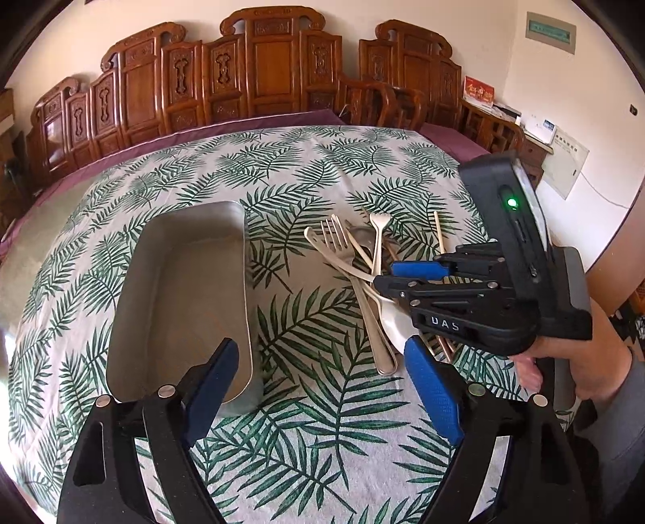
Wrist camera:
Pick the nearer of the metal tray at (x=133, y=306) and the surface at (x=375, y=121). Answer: metal tray at (x=133, y=306)
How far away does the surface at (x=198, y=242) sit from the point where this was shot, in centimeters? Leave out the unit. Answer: 27.4
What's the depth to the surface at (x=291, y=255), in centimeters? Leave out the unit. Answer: 27.8
